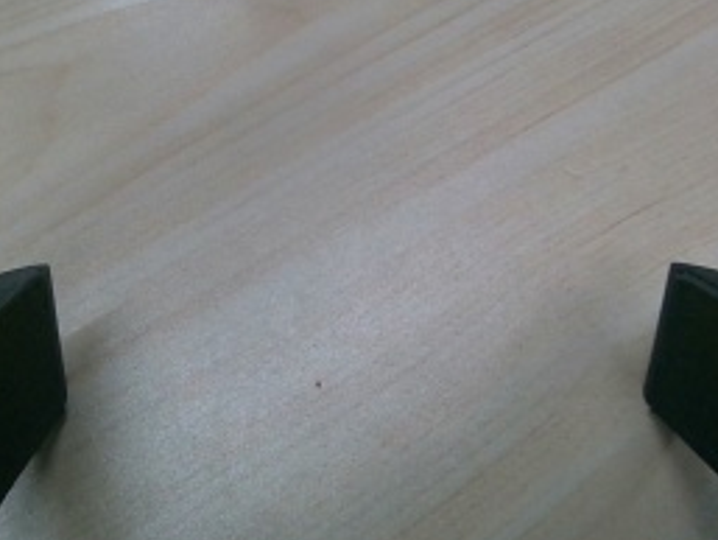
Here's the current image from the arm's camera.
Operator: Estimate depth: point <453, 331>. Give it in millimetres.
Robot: Roughly 127 mm.
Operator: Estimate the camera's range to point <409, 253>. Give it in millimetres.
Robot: Roughly 134 mm.
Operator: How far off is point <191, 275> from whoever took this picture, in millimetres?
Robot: Roughly 126 mm.
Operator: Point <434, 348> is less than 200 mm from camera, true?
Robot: Yes.
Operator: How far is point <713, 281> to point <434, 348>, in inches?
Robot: Roughly 2.1 in.
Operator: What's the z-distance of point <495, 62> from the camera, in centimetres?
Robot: Roughly 16.0 cm.
